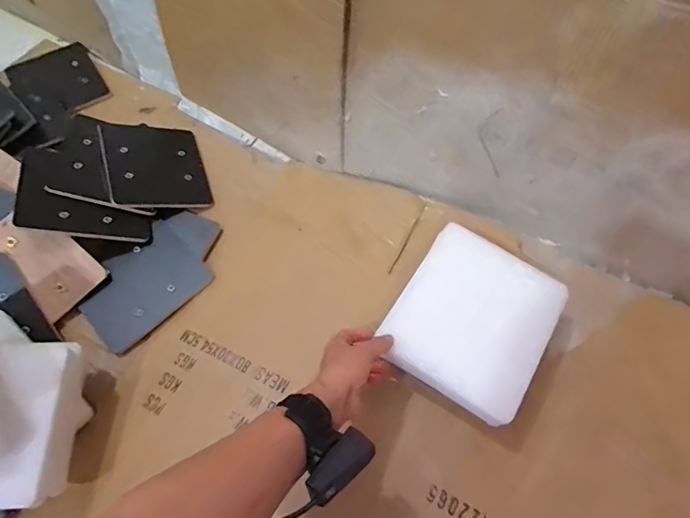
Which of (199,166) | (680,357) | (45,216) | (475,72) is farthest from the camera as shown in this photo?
(199,166)

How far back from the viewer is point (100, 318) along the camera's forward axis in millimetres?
742

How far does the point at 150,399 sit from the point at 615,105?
709mm

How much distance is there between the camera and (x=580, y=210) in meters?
0.630

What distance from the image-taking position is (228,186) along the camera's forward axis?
0.889m

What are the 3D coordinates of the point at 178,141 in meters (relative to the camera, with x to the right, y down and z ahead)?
(-0.332, -0.233, 0.917)

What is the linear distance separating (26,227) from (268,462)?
57.7 centimetres

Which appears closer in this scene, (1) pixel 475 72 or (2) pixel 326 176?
(1) pixel 475 72

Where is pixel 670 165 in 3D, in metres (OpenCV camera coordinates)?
(0.375, -0.108, 0.516)

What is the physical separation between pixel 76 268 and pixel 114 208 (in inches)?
4.57

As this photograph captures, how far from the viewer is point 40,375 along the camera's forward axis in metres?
0.574

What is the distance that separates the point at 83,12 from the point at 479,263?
119.2 cm

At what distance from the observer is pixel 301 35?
767 mm

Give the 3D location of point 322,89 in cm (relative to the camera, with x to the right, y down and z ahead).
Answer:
(-3.3, -25.8, 69.5)

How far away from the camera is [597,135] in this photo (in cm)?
53.2

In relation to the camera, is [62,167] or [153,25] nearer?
[62,167]

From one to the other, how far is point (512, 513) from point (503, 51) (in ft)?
1.777

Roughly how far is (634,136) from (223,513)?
22.04 inches

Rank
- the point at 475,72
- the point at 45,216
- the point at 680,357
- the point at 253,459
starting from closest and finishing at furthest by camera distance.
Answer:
the point at 253,459 < the point at 475,72 < the point at 680,357 < the point at 45,216

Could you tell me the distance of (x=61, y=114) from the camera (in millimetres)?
955

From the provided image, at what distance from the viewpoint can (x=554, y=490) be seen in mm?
554

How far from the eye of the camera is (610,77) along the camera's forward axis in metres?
0.478

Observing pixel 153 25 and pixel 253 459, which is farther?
pixel 153 25
